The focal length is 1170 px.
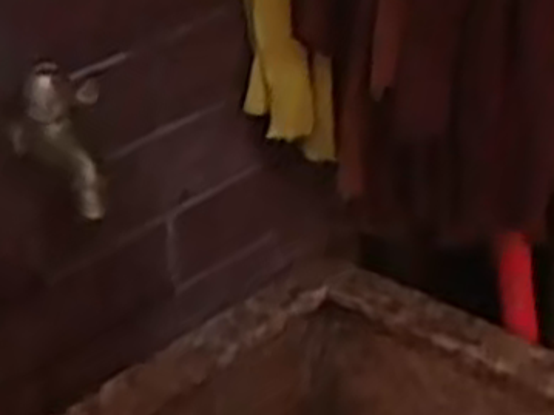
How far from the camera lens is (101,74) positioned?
0.757 metres

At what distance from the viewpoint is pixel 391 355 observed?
3.026 ft

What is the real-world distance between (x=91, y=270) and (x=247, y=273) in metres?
0.182

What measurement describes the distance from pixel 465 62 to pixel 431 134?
52 millimetres

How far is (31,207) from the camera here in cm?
69.3

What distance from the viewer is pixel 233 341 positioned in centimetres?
85.0

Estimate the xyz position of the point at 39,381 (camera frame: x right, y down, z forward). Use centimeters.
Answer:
(-15.7, 11.6, 77.5)

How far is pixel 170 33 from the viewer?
2.455 feet

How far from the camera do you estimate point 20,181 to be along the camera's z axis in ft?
2.227

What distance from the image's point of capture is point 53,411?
0.795m

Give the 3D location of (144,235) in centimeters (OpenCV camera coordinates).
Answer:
(-9.1, 1.9, 80.2)

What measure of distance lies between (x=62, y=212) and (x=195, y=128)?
0.136m

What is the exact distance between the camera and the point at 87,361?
0.806m

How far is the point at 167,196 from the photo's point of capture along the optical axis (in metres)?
0.806

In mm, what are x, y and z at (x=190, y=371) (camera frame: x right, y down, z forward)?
(-61, 114, 827)

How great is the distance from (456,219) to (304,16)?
171 mm
